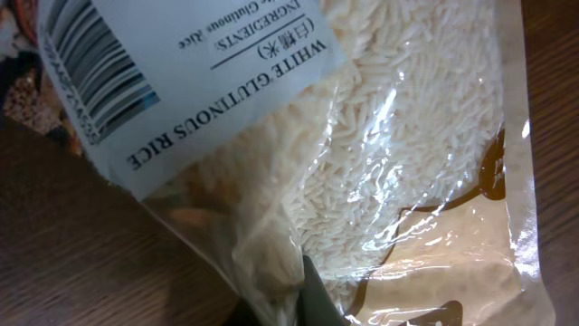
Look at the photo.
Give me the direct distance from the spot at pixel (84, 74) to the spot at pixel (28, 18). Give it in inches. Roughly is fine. 1 in
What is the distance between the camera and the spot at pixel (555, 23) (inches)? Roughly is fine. 4 in
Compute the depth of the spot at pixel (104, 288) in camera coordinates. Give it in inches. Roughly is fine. 4 in
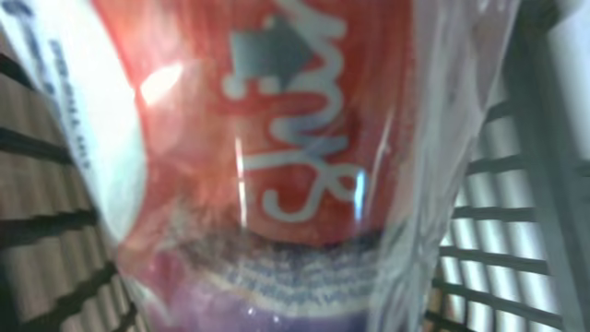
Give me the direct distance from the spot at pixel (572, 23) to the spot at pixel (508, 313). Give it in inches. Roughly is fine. 8 in
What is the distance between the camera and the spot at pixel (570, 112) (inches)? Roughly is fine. 7 in
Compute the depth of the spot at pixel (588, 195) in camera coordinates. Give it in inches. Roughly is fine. 7 in
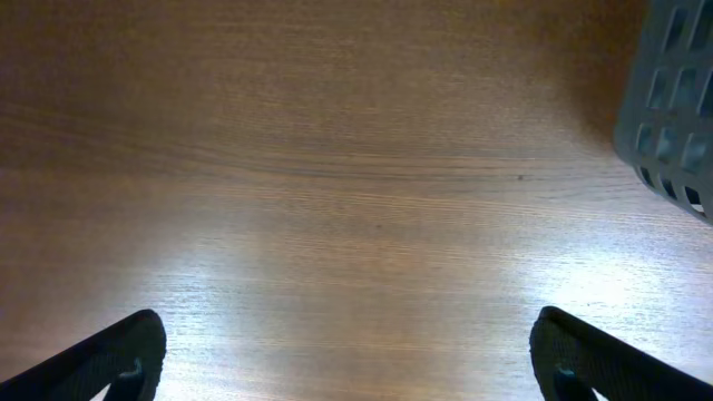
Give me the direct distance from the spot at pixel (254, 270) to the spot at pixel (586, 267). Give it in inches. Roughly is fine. 12 in
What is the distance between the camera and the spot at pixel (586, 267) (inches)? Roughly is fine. 13 in
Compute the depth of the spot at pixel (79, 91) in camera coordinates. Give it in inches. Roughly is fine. 12 in
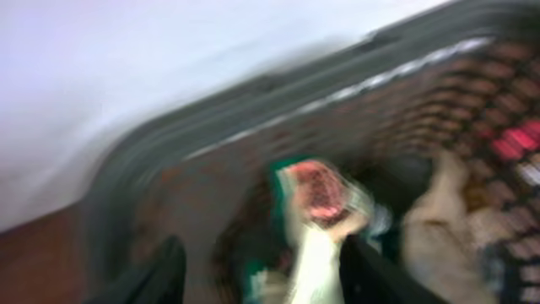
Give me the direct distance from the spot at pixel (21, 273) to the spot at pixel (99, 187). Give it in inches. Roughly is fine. 17 in
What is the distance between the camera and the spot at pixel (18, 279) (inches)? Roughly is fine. 18 in
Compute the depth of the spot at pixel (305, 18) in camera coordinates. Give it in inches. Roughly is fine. 14 in
